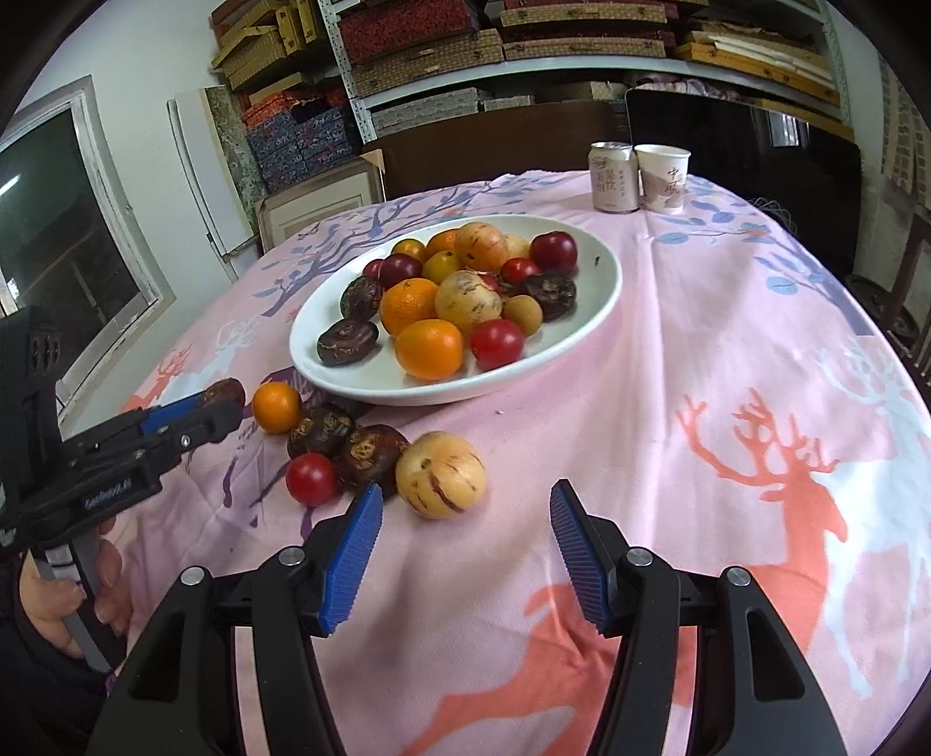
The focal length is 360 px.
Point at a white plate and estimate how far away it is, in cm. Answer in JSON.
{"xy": [376, 379], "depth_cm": 23.1}
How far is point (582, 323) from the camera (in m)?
0.207
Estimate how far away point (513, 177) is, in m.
0.566
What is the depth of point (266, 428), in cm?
21.3
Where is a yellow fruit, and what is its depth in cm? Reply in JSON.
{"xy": [441, 476], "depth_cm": 14.3}
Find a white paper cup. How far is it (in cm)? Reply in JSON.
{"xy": [664, 166], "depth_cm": 31.3}
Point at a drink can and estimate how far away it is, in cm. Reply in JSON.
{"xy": [612, 161], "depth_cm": 33.8}
